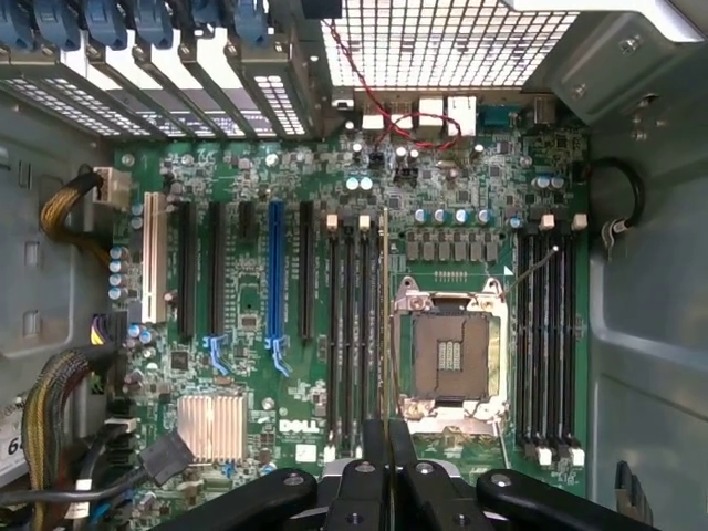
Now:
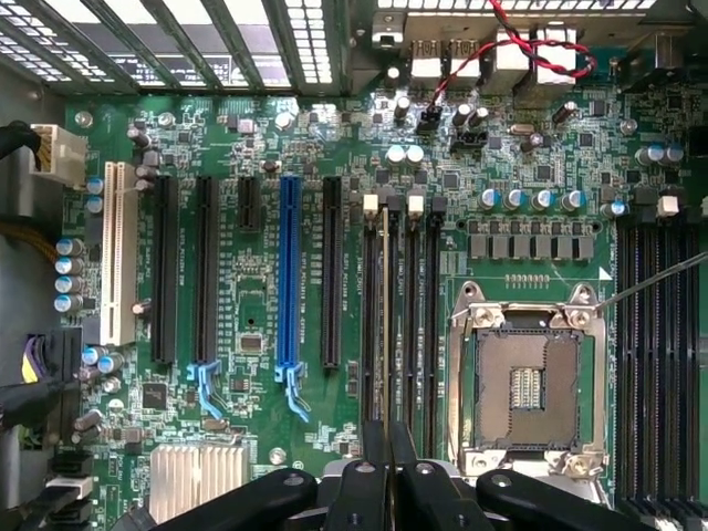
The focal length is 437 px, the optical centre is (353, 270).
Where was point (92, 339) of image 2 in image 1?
[135, 318]
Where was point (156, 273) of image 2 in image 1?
[180, 271]
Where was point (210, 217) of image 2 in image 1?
[219, 230]
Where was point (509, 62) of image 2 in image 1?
[428, 121]
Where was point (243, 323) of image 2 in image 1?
[243, 307]
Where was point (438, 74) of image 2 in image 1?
[381, 127]
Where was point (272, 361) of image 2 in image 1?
[264, 335]
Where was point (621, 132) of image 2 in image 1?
[521, 165]
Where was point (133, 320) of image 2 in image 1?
[164, 305]
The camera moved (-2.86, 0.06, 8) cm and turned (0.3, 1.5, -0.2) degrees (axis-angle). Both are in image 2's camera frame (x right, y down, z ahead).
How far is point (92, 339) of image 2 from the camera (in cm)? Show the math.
Same point in image 1: (135, 318)
Lens distortion: small
With the camera's turn undone = (135, 318) rotated by (-0.3, -1.5, 0.2) degrees = (120, 320)
Parallax in x = 120 − 92 = 28 px
Pixels from centre = 120 − 353 = -233 px
Depth = (focal length × move right − pixels from centre × move ahead) ÷ parallax = (437 × (-2.86) − (-233) × 8) ÷ 28 = (-1249.82 − (-1864)) ÷ 28 = 614.18 ÷ 28 = 21.9 cm
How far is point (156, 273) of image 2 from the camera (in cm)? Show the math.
Same point in image 1: (180, 271)
Lens distortion: small
With the camera's turn undone = (180, 271) rotated by (-0.3, -1.5, 0.2) degrees = (167, 273)
Parallax in x = 167 − 156 = 11 px
Pixels from centre = 167 − 353 = -186 px
Depth = (focal length × move right − pixels from centre × move ahead) ÷ parallax = (437 × (-2.86) − (-186) × 8) ÷ 11 = (-1249.82 − (-1488)) ÷ 11 = 238.18 ÷ 11 = 21.7 cm
